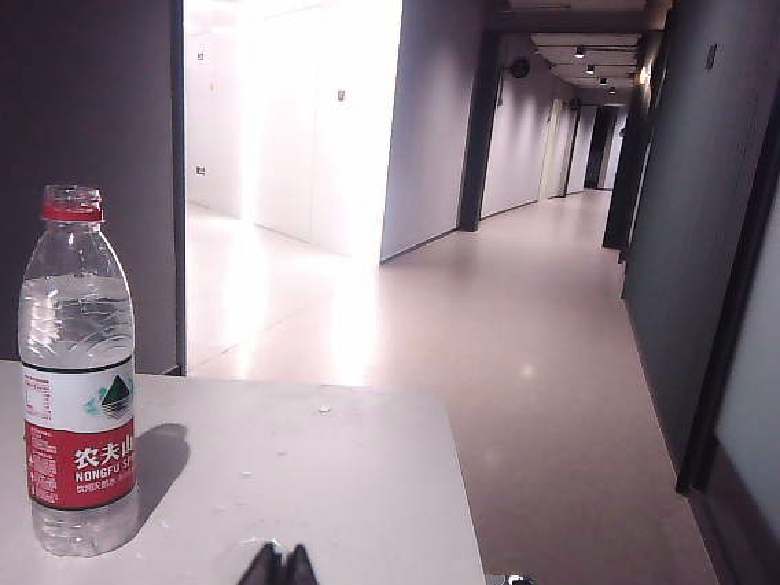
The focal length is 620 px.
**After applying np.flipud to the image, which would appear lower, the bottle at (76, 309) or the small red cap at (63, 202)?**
the small red cap

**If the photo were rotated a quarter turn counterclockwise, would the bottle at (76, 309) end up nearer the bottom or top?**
bottom

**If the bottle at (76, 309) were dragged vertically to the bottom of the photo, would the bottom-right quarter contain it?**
no

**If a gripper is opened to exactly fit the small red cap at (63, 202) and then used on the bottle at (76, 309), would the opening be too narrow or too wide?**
too narrow

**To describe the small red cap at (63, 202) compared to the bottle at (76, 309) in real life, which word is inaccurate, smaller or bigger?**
bigger

